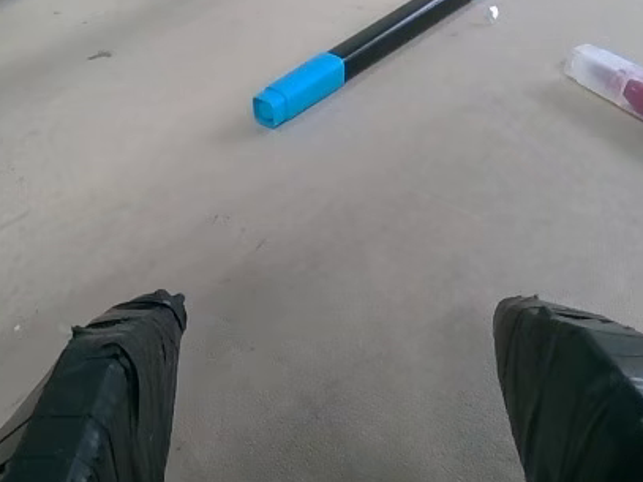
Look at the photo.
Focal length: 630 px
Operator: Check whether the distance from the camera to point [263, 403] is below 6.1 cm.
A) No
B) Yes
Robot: A
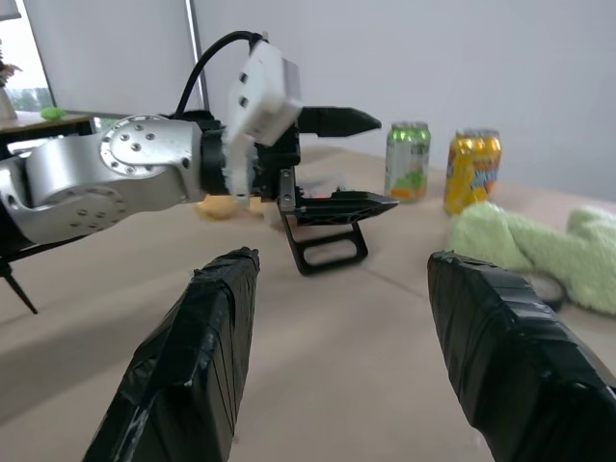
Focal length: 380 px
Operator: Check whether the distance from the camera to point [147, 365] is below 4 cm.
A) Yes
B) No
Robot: B
